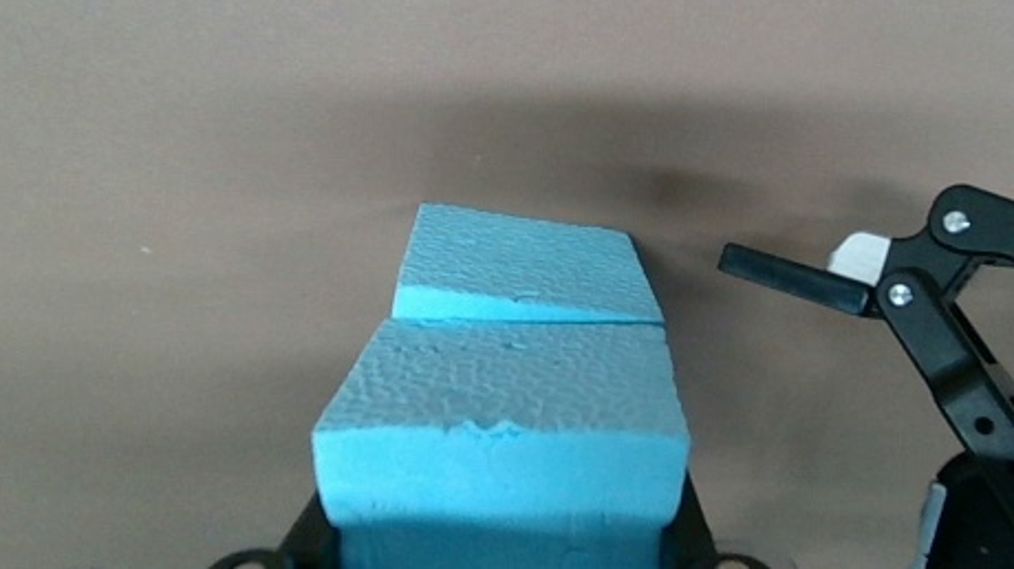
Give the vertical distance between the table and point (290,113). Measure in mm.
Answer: about 0 mm
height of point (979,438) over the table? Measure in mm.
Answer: about 91 mm
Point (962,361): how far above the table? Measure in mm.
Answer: about 83 mm
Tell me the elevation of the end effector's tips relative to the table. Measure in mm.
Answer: about 87 mm
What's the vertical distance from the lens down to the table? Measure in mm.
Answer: about 229 mm
